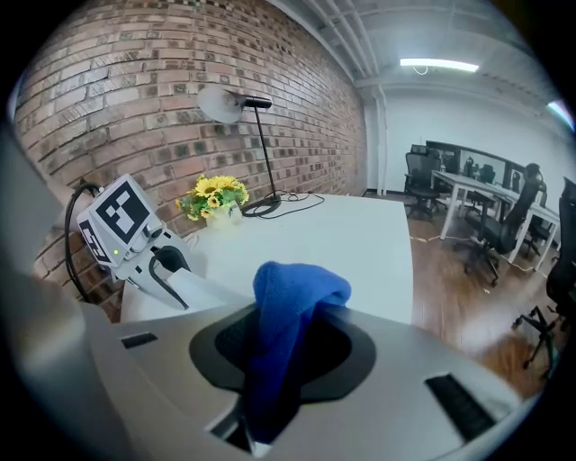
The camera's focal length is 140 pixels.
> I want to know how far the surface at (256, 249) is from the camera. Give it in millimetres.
301 millimetres
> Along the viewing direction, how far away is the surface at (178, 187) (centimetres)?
38.1 centimetres
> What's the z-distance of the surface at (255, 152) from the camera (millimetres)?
589 millimetres
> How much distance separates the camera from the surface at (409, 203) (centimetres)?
212.9 centimetres
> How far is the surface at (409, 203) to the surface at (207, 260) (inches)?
128.1 inches
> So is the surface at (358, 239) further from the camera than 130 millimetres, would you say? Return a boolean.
true
